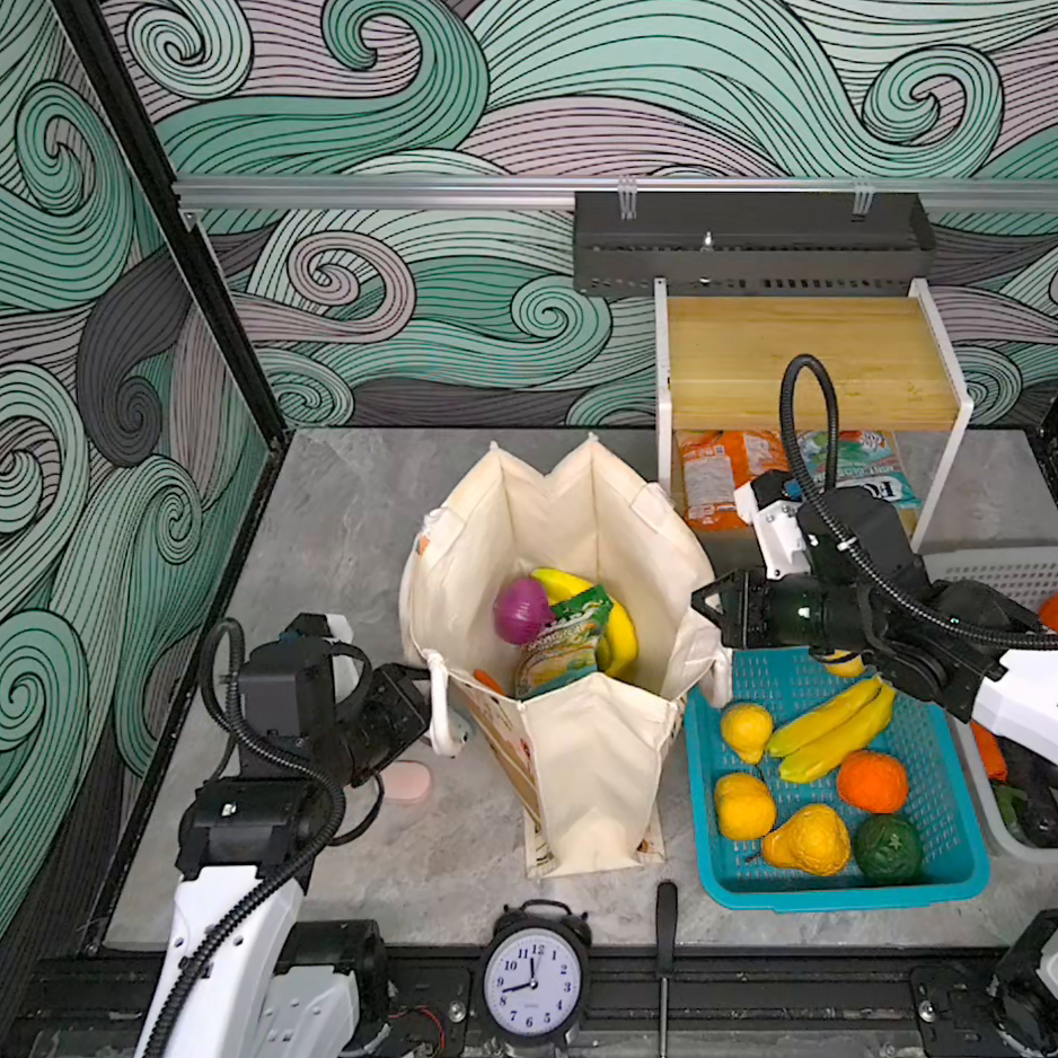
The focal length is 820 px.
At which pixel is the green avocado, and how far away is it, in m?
(888, 849), 0.793 m
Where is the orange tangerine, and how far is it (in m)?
(870, 781), 0.833 m
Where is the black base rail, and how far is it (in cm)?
(403, 1003), 75.1 cm
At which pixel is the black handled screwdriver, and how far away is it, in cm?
(666, 910), 79.9 cm
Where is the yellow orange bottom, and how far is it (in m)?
(746, 805), 0.818 m
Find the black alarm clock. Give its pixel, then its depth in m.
(535, 968), 0.751 m
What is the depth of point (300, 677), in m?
0.577
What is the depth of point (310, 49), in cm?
85.3
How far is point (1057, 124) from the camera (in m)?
0.923
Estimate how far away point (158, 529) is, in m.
0.986
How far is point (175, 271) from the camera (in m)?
1.021
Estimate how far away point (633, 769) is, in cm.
72.7
